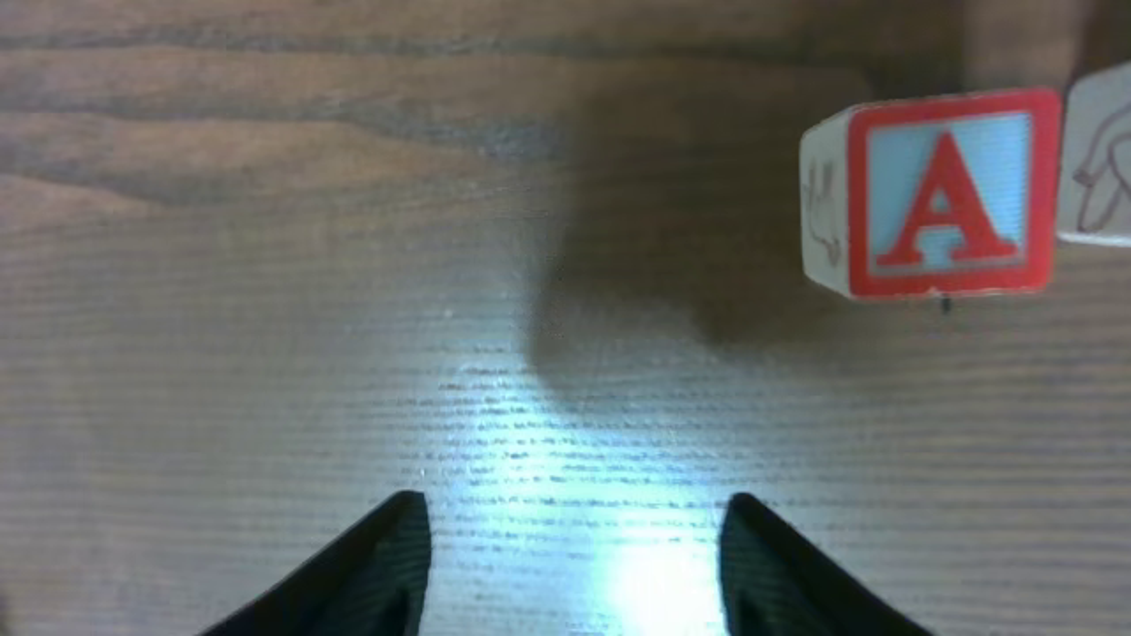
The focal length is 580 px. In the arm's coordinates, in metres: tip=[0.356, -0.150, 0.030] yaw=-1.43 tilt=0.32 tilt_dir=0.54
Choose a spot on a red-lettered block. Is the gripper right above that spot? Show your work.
Red-lettered block: pixel (928, 170)
Where the gripper would land: (586, 436)
Gap right in the picture ~ 0.055 m
Gap up in the picture ~ 0.057 m
Picture right, in the arm's axes = (cos(yaw), sin(yaw)) = (cos(-1.43), sin(-1.43)) = (0.140, -0.990)
Picture up, in the arm's axes = (-sin(yaw), cos(yaw)) = (0.990, 0.140)
Move = gap right * picture right + gap up * picture up = 0.055 * (0.140, -0.990) + 0.057 * (0.990, 0.140) = (0.064, -0.046) m
New position = tip + move = (0.356, -0.150) + (0.064, -0.046) = (0.420, -0.196) m
Length of the move = sqrt(0.064**2 + (-0.046)**2) = 0.079 m
Lined up (within 0.02 m)? 0.079 >= 0.02, so no
